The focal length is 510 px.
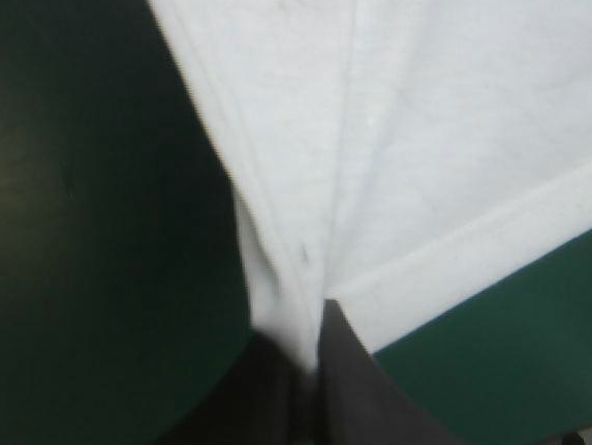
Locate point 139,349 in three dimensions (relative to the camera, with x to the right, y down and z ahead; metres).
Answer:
(-0.055, 0.045, 0.185)

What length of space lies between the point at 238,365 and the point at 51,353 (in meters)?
0.119

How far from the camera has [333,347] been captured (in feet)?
0.307

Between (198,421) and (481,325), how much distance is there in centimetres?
16.1

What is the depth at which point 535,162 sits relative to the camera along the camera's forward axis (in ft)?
0.618

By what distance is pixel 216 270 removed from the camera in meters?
0.180

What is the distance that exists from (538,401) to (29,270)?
20.7 cm

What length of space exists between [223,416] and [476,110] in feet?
0.481

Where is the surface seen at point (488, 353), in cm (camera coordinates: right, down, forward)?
(7.8, 5.3, 21.1)

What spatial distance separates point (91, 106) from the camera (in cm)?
15.7

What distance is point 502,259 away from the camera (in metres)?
0.197

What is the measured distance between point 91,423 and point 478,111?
17.9 centimetres

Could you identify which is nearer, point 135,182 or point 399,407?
point 399,407

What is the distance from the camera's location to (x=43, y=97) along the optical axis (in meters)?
0.155

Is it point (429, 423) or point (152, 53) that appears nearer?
point (429, 423)

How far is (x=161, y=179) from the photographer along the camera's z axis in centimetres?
16.7

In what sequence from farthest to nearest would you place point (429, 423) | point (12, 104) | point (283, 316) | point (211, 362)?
point (211, 362) → point (12, 104) → point (283, 316) → point (429, 423)

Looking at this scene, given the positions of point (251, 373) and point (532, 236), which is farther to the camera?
point (532, 236)

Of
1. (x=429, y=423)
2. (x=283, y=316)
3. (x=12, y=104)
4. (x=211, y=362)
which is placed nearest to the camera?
(x=429, y=423)

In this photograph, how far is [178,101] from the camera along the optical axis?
0.161 metres

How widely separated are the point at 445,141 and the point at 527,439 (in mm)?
140

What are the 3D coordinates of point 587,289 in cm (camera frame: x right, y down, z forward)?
(11.8, 2.7, 20.9)

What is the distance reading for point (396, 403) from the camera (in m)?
0.077
